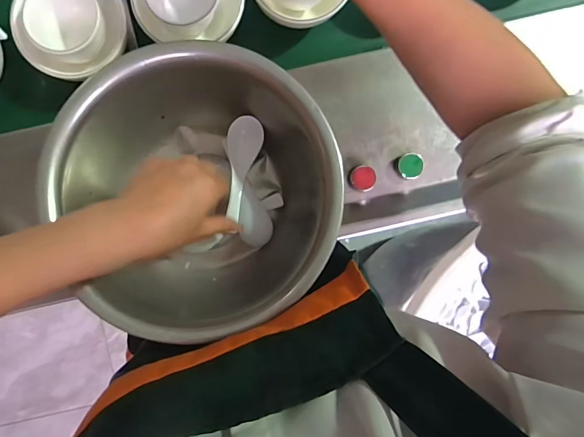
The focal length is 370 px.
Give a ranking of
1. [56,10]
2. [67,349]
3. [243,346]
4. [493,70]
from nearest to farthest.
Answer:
1. [243,346]
2. [493,70]
3. [56,10]
4. [67,349]

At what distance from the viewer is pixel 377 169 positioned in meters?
0.429

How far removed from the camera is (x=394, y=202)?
1.487 ft

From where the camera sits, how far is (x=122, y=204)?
26.2 cm

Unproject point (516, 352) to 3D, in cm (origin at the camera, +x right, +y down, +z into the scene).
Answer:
(12.2, 7.4, 22.0)

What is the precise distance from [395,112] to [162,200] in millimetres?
275

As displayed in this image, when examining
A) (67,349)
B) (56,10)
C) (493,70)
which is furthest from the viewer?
(67,349)

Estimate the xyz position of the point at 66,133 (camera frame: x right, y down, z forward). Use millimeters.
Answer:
(-191, -72, 297)

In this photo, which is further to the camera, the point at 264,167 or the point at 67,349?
the point at 67,349

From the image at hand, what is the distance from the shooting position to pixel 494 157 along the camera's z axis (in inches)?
11.02

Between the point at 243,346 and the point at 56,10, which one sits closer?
the point at 243,346

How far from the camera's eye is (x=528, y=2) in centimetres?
48.3

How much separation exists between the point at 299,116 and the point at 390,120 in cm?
13.6

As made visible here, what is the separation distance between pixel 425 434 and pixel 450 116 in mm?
235

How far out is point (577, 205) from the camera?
0.749 ft

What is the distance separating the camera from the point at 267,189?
1.312 ft

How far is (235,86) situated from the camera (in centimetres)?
38.8

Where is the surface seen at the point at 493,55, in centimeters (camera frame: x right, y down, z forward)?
(14.3, -11.7, 28.6)

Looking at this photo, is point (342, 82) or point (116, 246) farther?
point (342, 82)

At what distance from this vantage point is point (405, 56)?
1.003 ft

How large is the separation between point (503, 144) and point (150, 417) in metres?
0.290

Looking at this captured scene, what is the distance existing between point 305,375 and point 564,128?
21.10 inches

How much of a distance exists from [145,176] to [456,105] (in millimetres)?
249
